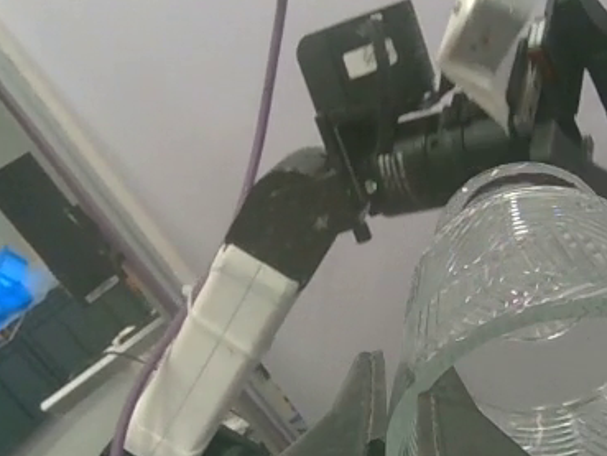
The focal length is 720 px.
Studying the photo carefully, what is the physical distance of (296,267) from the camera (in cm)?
44.7

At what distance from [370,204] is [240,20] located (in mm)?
396

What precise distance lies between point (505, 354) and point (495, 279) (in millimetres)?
43

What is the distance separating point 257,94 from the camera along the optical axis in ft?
2.57

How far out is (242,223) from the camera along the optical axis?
0.44m

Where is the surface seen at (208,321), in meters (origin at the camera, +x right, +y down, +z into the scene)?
(-0.060, 0.061, 0.472)

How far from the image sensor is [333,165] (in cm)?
42.4

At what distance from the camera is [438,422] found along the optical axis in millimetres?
98

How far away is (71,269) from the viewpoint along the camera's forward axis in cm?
98.8

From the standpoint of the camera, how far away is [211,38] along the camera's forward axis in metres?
0.78

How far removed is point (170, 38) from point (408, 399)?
727 millimetres

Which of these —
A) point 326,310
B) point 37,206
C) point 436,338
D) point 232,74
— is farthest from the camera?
point 37,206

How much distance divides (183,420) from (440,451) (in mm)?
431

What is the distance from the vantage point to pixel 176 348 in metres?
0.48

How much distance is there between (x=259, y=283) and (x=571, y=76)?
0.22 m

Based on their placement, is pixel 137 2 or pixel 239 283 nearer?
pixel 239 283

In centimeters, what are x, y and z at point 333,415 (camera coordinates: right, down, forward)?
(0.4, 2.8, 10.4)

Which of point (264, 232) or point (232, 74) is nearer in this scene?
point (264, 232)

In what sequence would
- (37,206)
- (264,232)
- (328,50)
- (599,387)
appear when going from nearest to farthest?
(599,387), (328,50), (264,232), (37,206)

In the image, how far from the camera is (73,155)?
33.37 inches

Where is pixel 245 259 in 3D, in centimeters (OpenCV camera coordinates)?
(-3.4, 2.0, 44.9)

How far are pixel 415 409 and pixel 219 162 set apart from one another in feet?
2.39

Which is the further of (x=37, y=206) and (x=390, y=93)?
(x=37, y=206)
